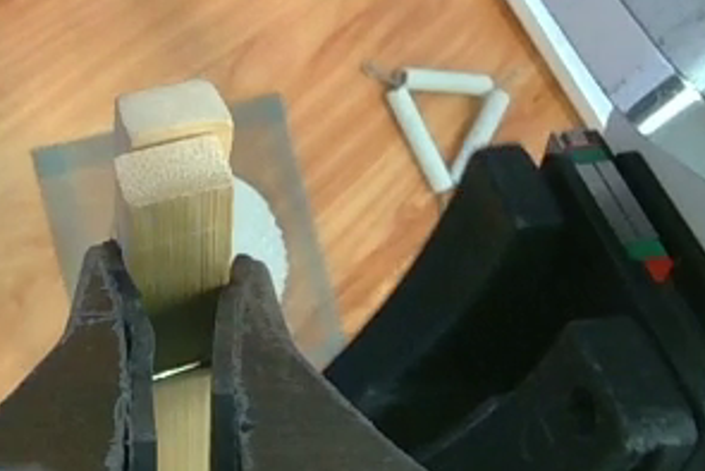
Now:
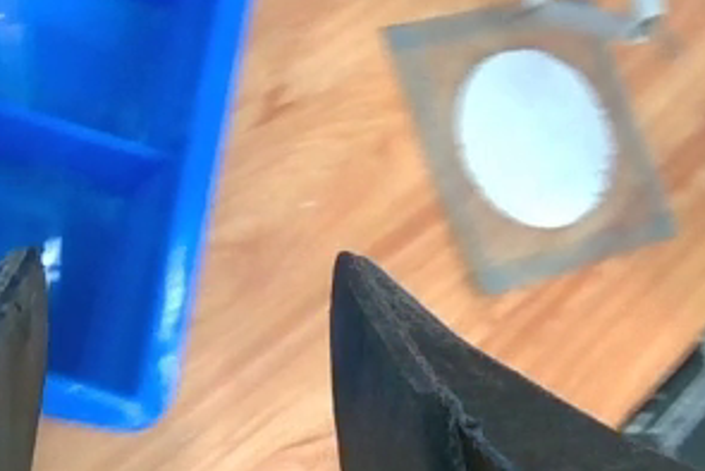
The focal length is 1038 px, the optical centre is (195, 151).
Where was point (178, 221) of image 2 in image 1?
out of view
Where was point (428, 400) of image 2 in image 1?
on the gripper
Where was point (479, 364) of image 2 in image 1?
on the gripper
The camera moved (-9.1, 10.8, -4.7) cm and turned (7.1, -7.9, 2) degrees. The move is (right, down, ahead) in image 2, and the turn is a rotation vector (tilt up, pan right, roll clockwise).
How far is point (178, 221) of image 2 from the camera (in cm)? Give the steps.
In image 1: out of view, so can't triangulate
Depth by eye ≈ 31.6 cm
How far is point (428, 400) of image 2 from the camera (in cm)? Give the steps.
In image 1: it moves with the camera, so can't triangulate
Depth by eye ≈ 9.2 cm
